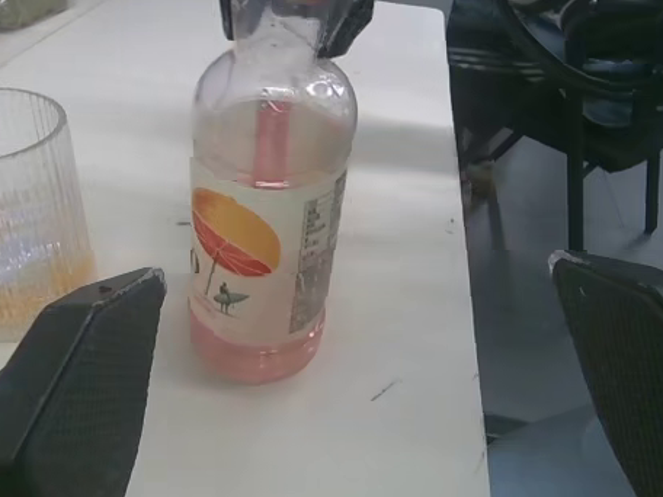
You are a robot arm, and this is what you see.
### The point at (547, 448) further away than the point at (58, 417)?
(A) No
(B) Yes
B

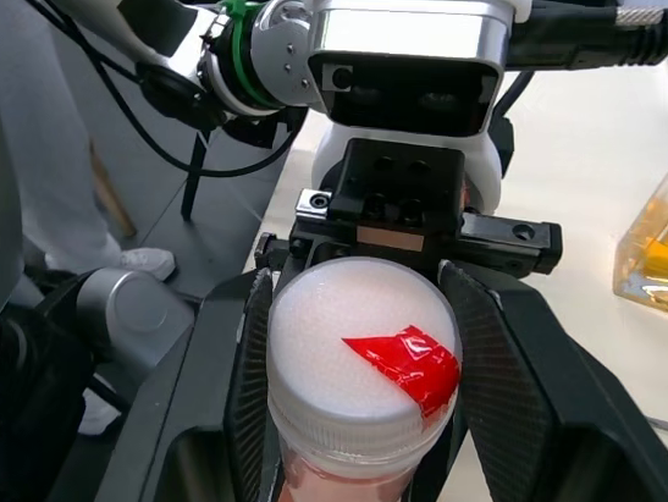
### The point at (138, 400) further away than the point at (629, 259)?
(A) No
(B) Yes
A

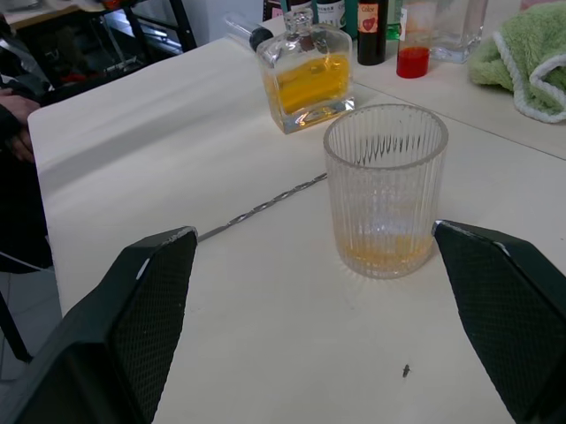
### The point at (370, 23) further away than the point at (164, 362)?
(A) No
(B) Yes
B

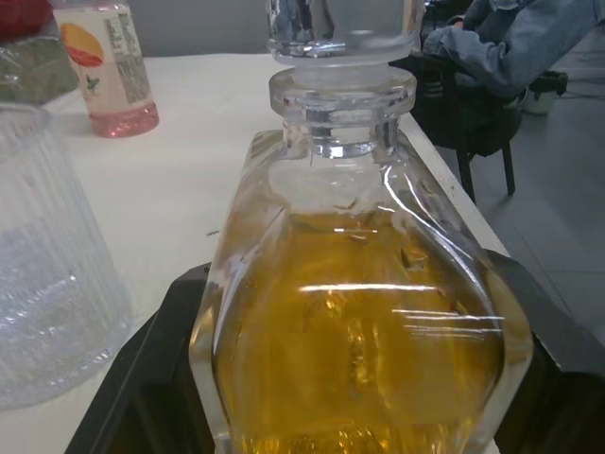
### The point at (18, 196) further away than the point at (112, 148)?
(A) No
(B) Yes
A

